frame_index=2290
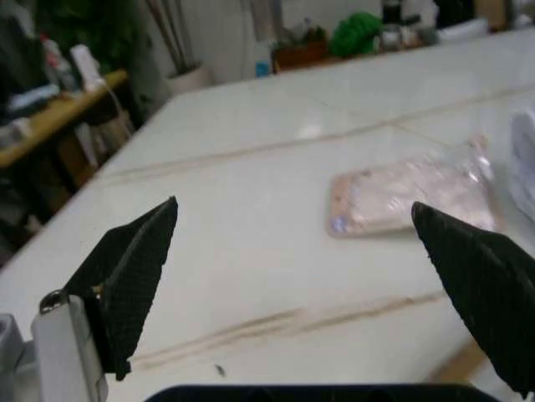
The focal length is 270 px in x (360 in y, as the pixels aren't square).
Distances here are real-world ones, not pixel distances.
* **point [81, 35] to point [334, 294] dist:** 253.6 cm
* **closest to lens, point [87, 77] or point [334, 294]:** Point [334, 294]
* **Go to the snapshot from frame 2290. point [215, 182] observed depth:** 51.0 cm
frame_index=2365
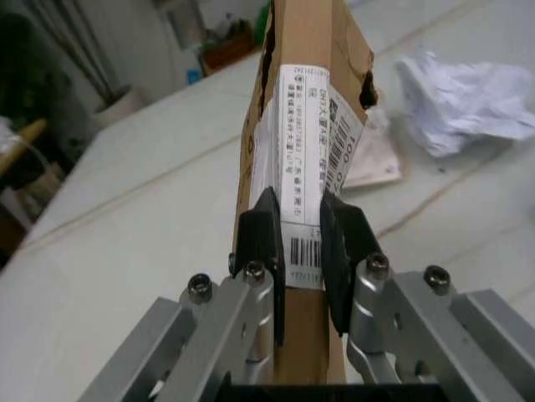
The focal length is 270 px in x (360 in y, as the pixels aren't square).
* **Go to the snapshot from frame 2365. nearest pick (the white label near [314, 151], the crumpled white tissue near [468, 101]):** The white label
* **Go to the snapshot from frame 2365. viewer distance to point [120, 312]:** 34.7 cm
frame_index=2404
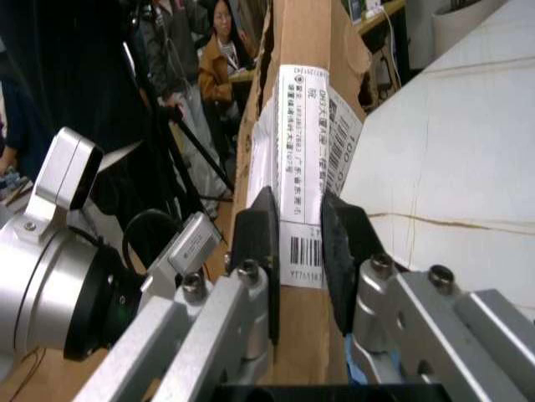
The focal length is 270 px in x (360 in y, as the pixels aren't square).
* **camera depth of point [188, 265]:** 22.5 cm
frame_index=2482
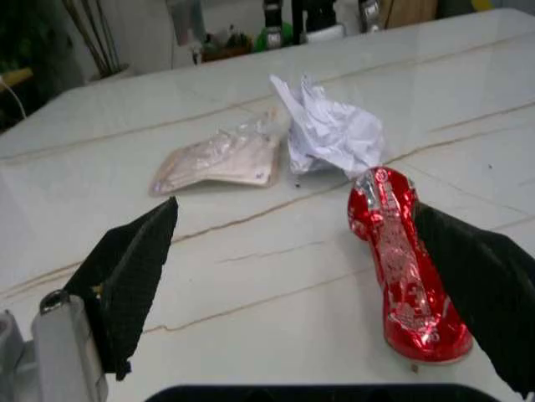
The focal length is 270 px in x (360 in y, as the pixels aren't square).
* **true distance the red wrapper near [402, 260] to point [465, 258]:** 10.1 cm
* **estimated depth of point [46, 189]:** 43.8 cm
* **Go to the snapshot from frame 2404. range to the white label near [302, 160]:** 12.1 cm
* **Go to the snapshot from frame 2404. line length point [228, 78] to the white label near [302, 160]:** 213.6 cm
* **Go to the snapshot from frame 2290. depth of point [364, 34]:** 177.2 cm
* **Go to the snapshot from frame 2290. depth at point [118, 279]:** 7.6 cm
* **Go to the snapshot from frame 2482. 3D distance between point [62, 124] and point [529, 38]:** 98.4 cm
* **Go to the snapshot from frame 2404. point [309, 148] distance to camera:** 12.3 cm
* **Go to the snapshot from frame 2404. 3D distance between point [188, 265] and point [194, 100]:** 210.8 cm
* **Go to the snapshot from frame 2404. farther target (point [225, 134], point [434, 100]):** Point [225, 134]
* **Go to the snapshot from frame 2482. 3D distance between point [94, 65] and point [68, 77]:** 30.0 cm
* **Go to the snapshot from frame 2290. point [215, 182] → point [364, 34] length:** 167.2 cm
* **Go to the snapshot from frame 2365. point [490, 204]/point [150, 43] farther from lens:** Point [150, 43]
